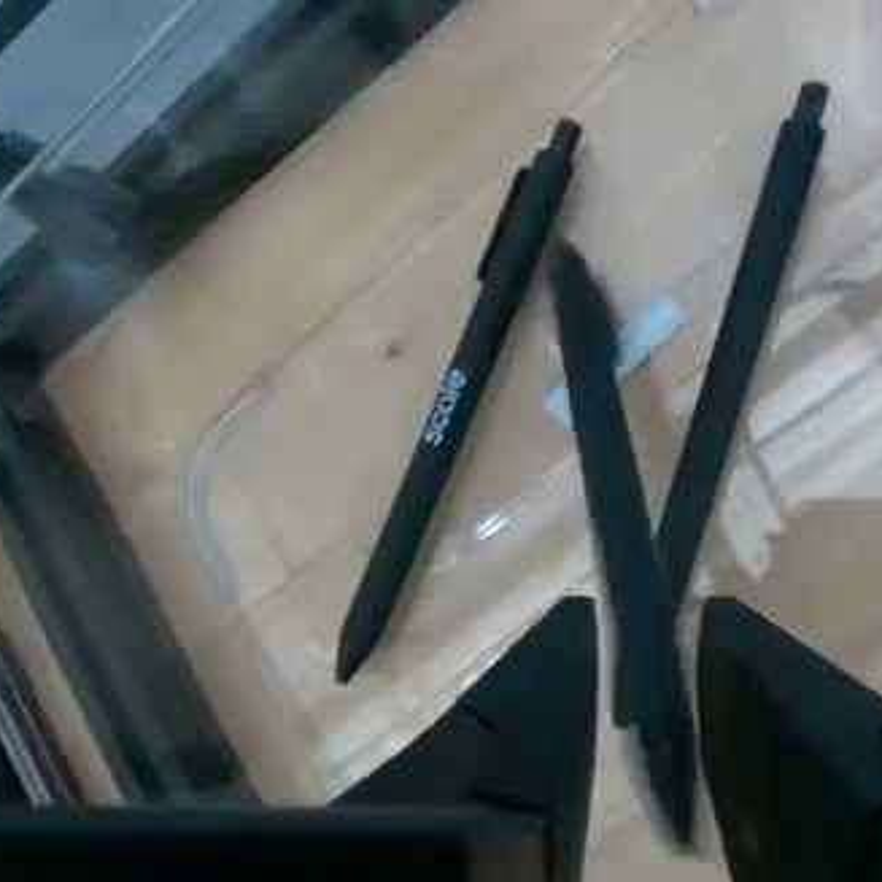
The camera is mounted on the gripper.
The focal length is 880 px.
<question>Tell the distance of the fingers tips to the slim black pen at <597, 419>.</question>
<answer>My estimate: 0.103 m.</answer>
